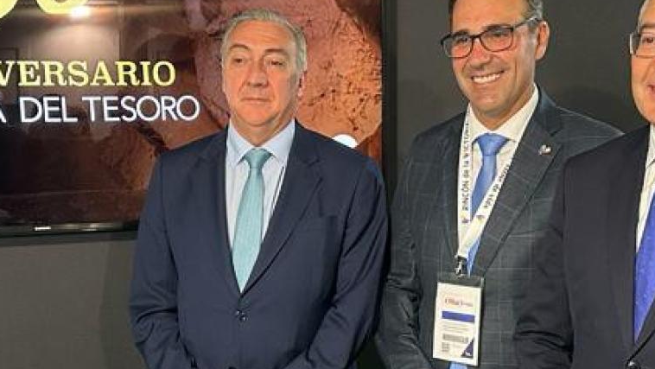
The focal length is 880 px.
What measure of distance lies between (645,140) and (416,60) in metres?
1.12

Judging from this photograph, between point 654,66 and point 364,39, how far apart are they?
3.98 feet

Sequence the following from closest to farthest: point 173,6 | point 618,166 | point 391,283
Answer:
1. point 618,166
2. point 391,283
3. point 173,6

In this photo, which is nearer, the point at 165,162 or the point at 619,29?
the point at 165,162

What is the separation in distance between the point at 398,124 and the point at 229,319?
1.01 m

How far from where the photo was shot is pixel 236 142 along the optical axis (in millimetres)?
2219

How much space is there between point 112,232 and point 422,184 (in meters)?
1.04

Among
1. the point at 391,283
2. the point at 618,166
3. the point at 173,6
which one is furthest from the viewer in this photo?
the point at 173,6

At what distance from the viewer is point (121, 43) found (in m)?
2.60

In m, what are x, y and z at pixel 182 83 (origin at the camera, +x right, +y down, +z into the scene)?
(-0.43, -0.30, 2.64)

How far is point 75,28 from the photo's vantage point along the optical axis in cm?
257

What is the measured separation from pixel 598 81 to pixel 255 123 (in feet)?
4.44

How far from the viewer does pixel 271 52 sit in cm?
215

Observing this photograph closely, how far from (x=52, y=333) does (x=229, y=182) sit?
2.85 ft

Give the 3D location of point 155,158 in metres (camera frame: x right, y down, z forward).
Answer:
(-0.51, -0.08, 2.65)

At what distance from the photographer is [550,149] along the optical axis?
1.98 m

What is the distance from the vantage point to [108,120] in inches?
103

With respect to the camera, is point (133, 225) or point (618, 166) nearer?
point (618, 166)

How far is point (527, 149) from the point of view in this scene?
1.98 m

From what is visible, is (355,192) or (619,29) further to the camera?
(619,29)

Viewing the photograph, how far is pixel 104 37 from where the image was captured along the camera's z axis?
8.49 feet

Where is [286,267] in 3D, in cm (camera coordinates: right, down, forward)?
(-9, 19, 208)

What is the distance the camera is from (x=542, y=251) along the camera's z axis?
186cm
